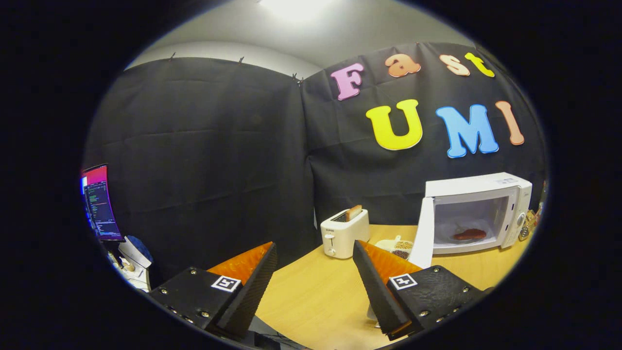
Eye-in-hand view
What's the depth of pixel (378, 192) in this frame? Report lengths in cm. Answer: 82.0 centimetres.
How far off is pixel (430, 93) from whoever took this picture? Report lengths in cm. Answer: 55.7 centimetres.
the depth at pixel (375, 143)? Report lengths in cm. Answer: 81.3 centimetres.
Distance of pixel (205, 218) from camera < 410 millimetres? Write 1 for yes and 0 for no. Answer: 0
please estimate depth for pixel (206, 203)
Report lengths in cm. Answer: 58.5 centimetres.
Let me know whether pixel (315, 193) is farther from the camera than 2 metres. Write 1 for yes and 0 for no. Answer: 0
